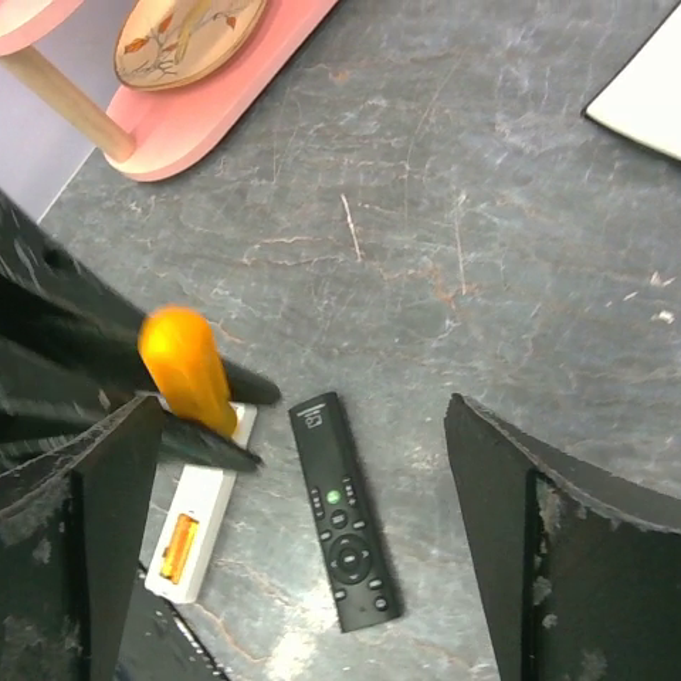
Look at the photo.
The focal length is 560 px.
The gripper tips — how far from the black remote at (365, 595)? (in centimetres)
That's about 23.2 cm.

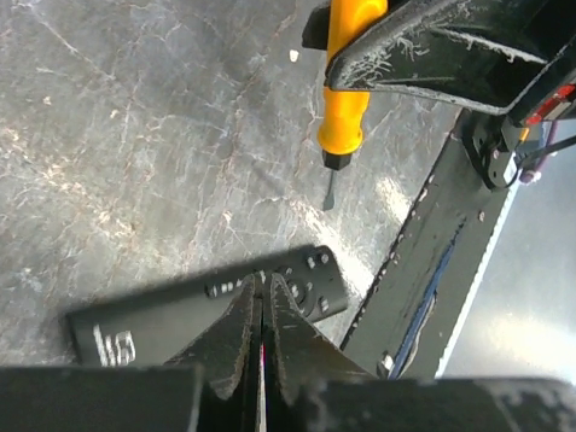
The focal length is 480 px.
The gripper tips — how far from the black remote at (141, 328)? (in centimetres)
That's about 7.1 cm.

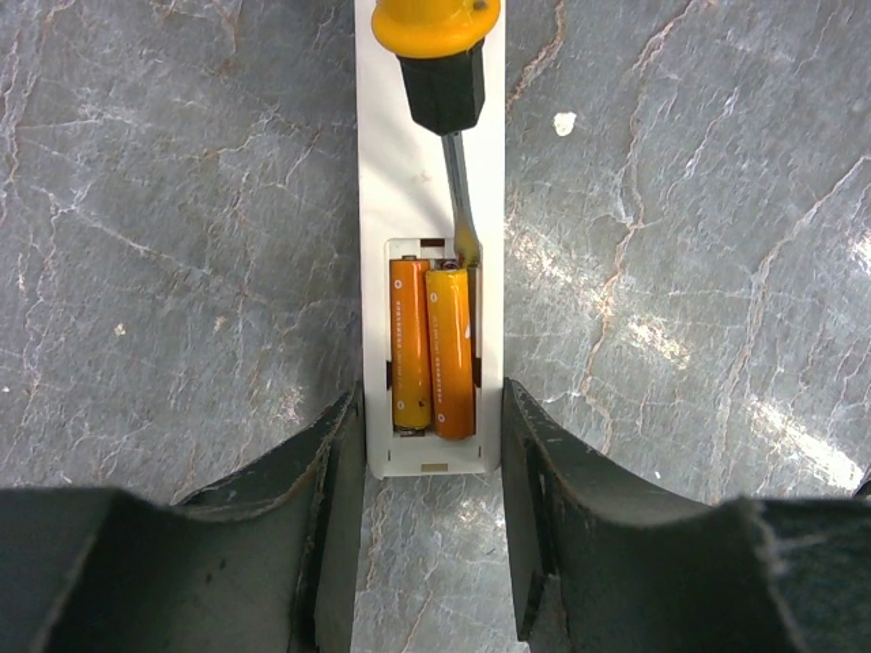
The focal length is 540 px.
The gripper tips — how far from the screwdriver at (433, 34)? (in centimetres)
That's about 9.7 cm.

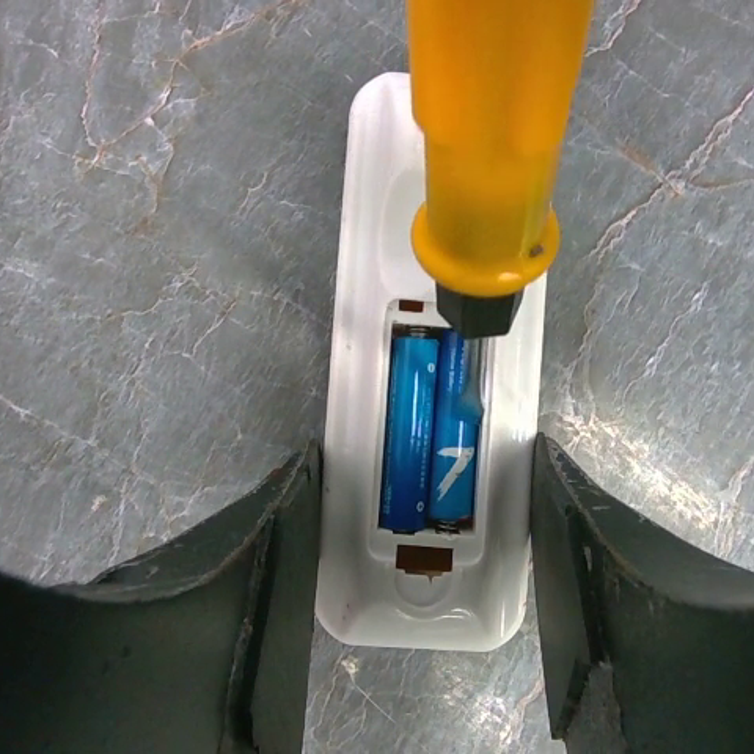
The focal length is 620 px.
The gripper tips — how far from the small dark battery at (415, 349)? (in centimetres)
That's about 3.0 cm.

